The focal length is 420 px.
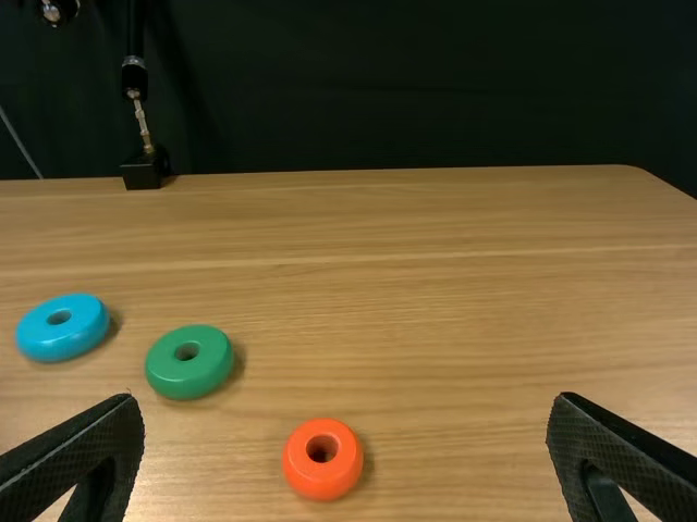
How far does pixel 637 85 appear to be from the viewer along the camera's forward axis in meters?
0.626

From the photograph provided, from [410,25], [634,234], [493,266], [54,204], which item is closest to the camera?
[493,266]

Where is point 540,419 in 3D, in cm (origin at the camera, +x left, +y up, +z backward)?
(-12.4, -9.8, -26.2)

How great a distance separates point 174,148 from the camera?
2.228ft

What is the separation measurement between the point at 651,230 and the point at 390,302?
1.065ft

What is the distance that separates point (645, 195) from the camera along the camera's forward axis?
0.534 meters

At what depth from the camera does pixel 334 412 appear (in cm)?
26.8

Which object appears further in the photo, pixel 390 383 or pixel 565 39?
pixel 565 39

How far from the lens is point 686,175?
699 mm

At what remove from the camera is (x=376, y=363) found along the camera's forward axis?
0.993ft

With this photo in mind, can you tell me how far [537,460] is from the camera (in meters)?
0.239

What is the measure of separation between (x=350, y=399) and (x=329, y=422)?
0.039 metres

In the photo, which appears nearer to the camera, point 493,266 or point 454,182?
point 493,266

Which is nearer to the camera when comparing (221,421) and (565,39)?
(221,421)

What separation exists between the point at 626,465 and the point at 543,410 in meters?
0.224

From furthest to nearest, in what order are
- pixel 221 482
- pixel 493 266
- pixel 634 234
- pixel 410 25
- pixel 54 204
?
1. pixel 410 25
2. pixel 54 204
3. pixel 634 234
4. pixel 493 266
5. pixel 221 482

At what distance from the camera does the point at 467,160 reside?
0.688m

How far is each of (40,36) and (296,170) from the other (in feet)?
1.299

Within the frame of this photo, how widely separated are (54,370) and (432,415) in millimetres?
267

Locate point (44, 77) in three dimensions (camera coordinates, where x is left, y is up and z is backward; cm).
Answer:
(43.1, 26.9, -60.6)

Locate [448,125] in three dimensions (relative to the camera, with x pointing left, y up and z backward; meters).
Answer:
(-0.166, 0.215, -0.659)

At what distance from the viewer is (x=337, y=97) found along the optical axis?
63.8cm

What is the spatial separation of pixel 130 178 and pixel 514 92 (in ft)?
1.853
